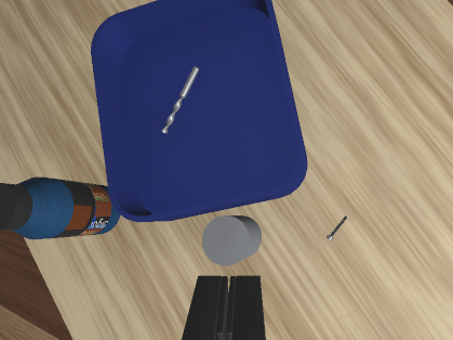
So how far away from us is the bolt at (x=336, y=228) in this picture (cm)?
26.5 cm.
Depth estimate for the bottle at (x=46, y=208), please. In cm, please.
24.6 cm.
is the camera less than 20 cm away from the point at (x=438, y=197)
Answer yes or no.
No.
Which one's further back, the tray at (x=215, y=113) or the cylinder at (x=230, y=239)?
The tray.
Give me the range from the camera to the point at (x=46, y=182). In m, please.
0.257 m.
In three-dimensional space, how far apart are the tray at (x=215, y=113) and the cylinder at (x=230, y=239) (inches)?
4.6 in.
